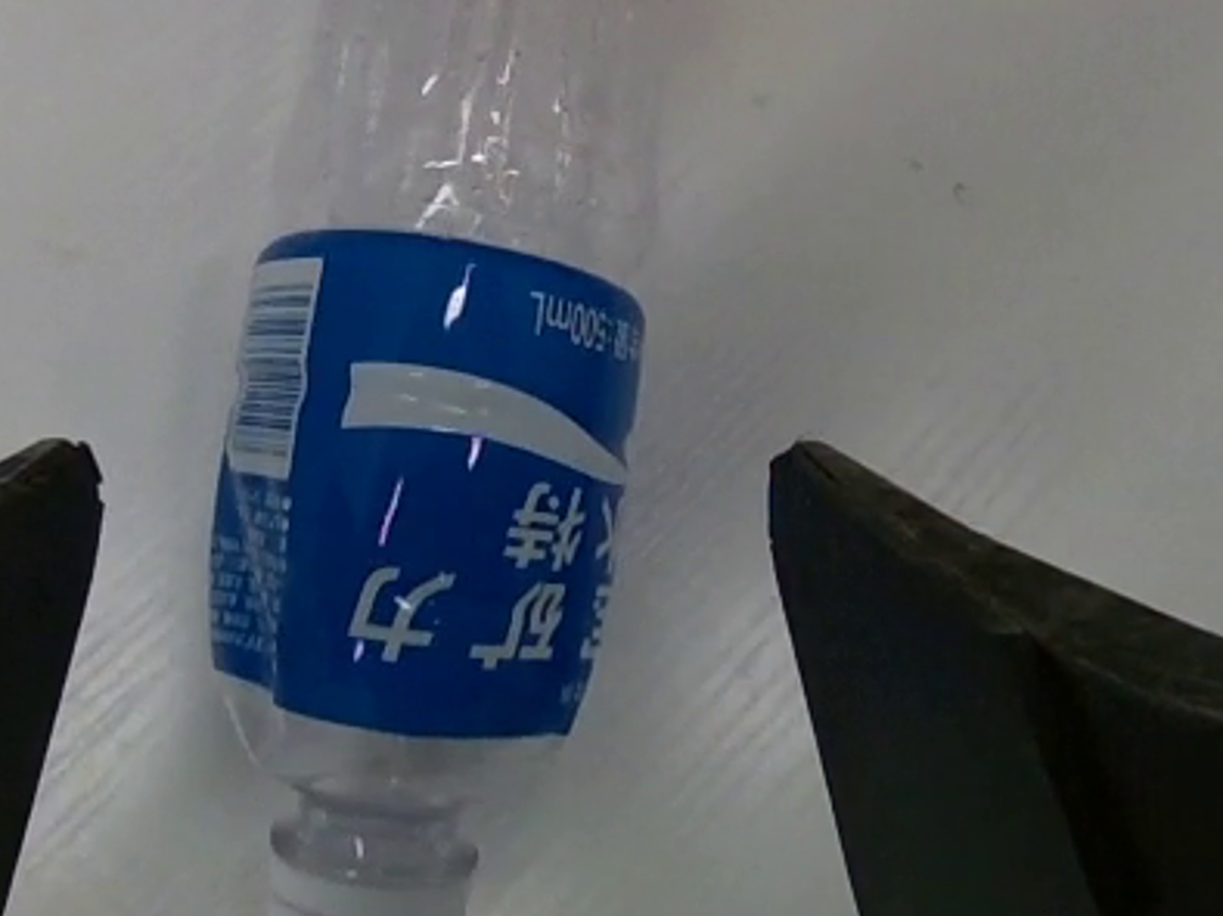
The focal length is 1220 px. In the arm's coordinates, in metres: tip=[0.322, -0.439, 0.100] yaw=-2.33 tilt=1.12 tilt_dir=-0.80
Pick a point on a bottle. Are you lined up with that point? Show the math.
Bottle: at (420, 489)
Where the gripper would land if lowered straight down: (428, 474)
Offset right in the picture ~ -0.001 m
Offset up in the picture ~ -0.002 m
Picture right, in the arm's axes = (cos(yaw), sin(yaw)) = (cos(-2.33), sin(-2.33)) = (-0.688, -0.725)
Picture up, in the arm's axes = (-sin(yaw), cos(yaw)) = (0.725, -0.688)
Move = offset right * picture right + offset up * picture up = -0.001 * (-0.688, -0.725) + (-0.002) * (0.725, -0.688) = (-0.001, 0.002) m
Target = tip + move = (0.322, -0.439) + (-0.001, 0.002) = (0.321, -0.437) m
Distance to move = sqrt((-0.001)**2 + 0.002**2) = 0.002 m
Lined up (within 0.02 m)? 0.002 < 0.02, so yes
